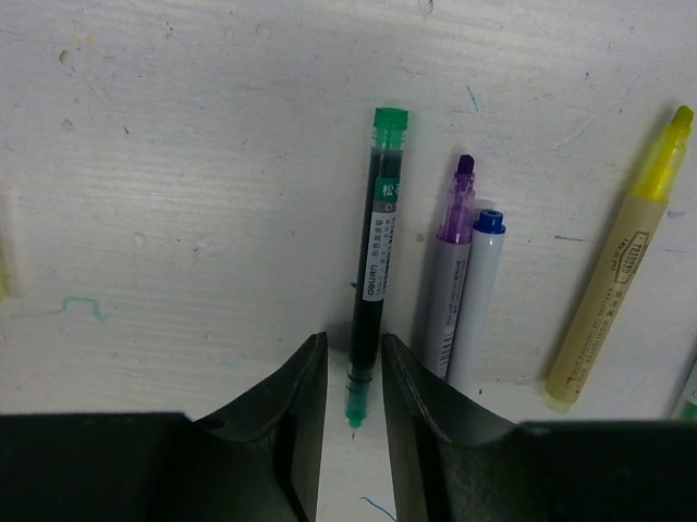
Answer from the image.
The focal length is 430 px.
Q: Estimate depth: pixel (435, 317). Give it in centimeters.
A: The range from the camera to pixel (435, 317) is 14.5 cm.
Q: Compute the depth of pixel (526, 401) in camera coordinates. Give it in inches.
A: Pixel (526, 401) lies at roughly 6.5 in from the camera.
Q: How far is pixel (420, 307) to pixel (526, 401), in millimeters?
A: Measured point to point, pixel (420, 307) and pixel (526, 401) are 60 mm apart.
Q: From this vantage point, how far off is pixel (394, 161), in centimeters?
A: Pixel (394, 161) is at a depth of 12.2 cm.
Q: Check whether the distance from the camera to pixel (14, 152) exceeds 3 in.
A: Yep.
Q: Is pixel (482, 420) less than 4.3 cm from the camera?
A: Nope.
